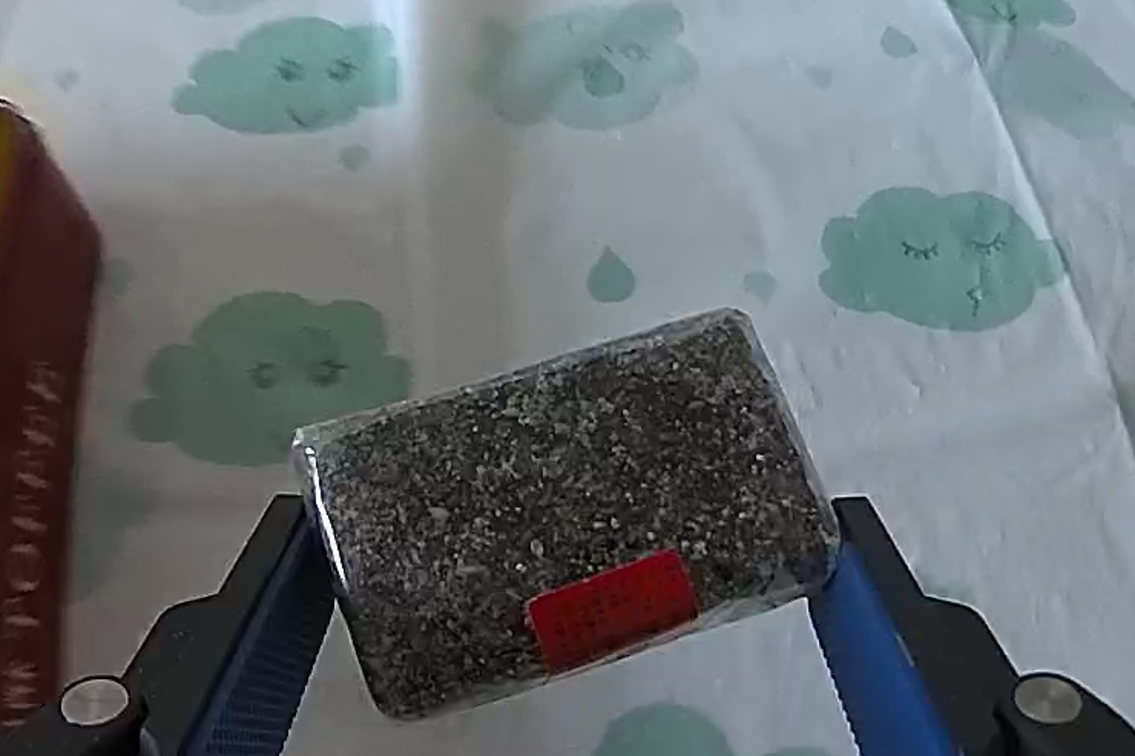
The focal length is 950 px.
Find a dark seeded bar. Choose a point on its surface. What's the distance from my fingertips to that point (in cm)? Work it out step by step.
Where the fingertips would meet: at (573, 521), depth ≈ 13.1 cm
Dark seeded bar: at (652, 447), depth ≈ 10.5 cm
Forward = object depth − fingertip depth = 10.5 − 13.1 = -2.6 cm
Right of the fingertips ≈ 0.9 cm
Down from the fingertips ≈ -1.5 cm
Total distance = √(forward² + right² + down²) = √((-2.6)² + 0.9² + (-1.5)²) = 3.1 cm
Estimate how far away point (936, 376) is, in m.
0.218
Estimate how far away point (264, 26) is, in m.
0.263
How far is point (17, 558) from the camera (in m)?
0.161
